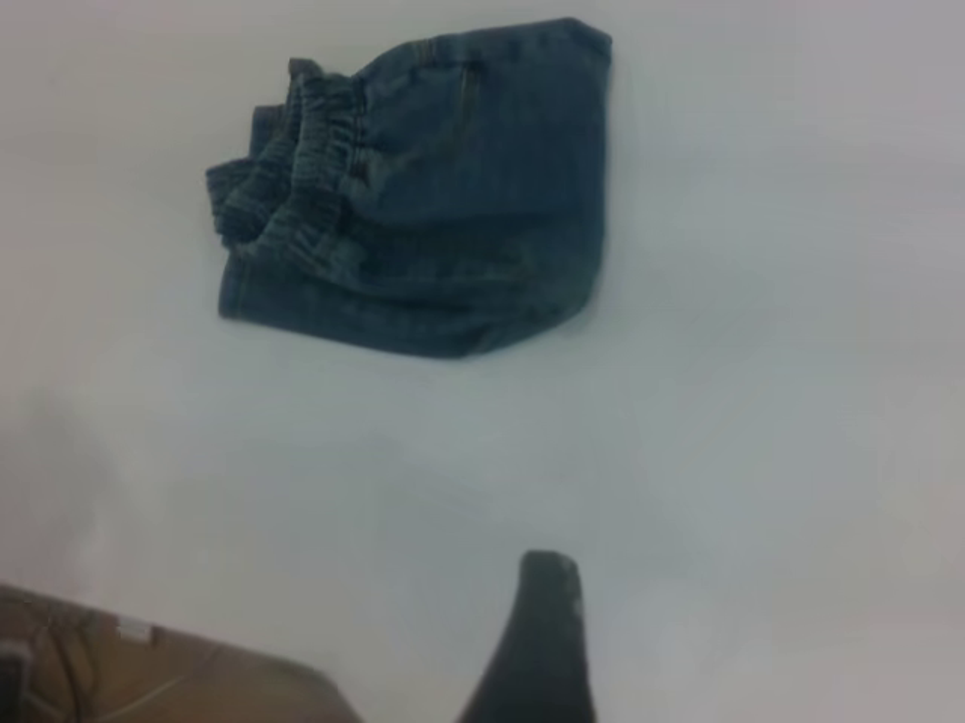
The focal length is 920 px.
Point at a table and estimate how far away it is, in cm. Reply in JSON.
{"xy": [257, 527], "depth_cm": 60.1}
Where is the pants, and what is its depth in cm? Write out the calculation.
Pixel: (438, 198)
Endpoints: (213, 217), (604, 179)
Size in pixels = sqrt((604 - 213)**2 + (217 - 179)**2) = 393 px
True size ~ 28.1 cm
Depth = focal length * true size / size in pixels = 920 * 28.1 / 393 = 65.8 cm
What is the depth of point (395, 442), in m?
0.601
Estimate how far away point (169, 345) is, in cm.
66.3
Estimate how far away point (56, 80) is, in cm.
77.5
